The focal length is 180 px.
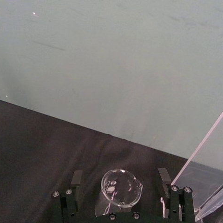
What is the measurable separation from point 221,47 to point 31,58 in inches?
24.03

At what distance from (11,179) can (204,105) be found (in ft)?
1.904

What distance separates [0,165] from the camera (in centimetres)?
21.3

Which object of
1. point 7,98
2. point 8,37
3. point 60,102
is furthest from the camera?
point 7,98

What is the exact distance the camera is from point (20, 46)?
0.642 meters

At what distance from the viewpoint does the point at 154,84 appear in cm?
60.3

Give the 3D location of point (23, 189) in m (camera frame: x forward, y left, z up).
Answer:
(0.198, 0.096, -0.085)

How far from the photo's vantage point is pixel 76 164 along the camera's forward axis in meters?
0.238

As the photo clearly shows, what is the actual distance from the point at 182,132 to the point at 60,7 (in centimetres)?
58.6

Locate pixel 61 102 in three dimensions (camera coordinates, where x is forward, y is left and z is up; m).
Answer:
(0.743, 0.202, 0.035)

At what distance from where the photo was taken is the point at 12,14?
0.586m

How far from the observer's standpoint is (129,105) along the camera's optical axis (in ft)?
2.219

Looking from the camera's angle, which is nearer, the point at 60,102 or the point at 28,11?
the point at 28,11

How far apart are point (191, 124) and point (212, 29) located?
31.6 cm

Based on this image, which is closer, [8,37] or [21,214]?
[21,214]

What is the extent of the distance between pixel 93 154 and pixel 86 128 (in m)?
0.051

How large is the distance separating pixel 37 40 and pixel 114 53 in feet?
0.873

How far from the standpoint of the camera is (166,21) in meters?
0.492

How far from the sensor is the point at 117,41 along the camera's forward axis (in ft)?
1.822

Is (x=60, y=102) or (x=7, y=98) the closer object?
(x=60, y=102)

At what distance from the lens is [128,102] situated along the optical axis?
2.202 ft

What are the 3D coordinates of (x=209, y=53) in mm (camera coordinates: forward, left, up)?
(506, -273, 163)

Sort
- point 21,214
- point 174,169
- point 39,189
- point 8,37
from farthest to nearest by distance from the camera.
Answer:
1. point 8,37
2. point 174,169
3. point 39,189
4. point 21,214
